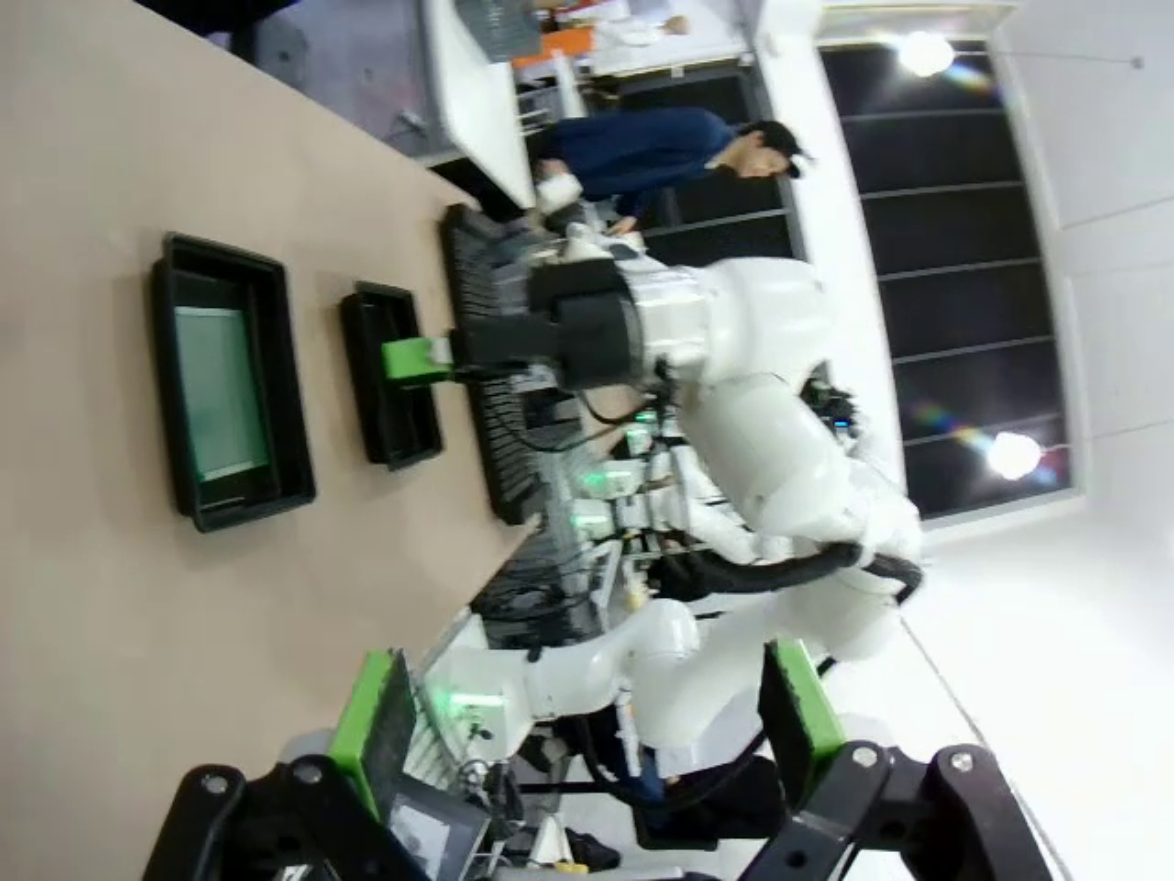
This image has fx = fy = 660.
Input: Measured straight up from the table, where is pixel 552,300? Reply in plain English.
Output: Its height is 23.7 centimeters.
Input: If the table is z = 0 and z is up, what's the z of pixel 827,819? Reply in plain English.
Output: Its height is 33.3 centimeters.
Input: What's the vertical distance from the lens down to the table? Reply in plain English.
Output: The camera is at 32.1 centimeters.
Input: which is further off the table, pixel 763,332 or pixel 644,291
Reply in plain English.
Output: It's pixel 763,332.
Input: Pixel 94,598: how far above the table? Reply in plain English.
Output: It's 0.0 centimeters up.
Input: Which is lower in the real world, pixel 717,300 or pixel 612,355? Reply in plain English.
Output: It's pixel 612,355.
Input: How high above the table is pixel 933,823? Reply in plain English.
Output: Its height is 35.2 centimeters.
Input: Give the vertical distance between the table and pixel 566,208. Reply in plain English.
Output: It's 25.5 centimeters up.
